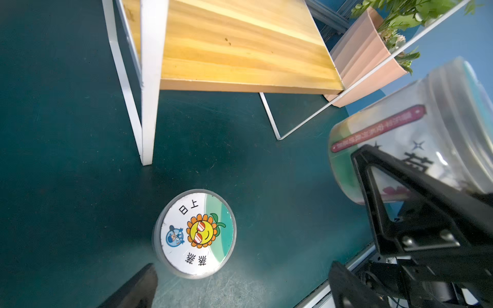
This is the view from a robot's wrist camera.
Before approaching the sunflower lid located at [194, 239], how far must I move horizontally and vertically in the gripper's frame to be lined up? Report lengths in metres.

0.048 to the left; 0.048 down

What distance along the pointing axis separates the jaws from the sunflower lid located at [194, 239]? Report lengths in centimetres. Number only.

5.6

